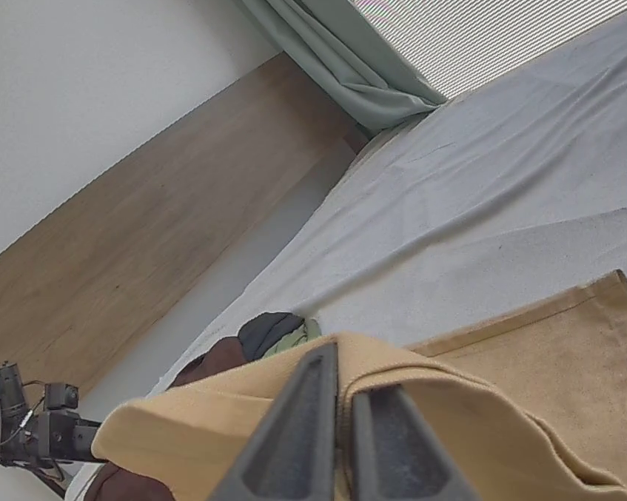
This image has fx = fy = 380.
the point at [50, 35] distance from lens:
92 cm
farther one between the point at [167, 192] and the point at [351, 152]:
the point at [351, 152]
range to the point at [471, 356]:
34 cm
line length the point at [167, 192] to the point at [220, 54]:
55 cm
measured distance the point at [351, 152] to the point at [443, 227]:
91 cm
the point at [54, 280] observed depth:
88 cm
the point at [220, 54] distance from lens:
121 cm
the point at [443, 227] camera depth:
55 cm
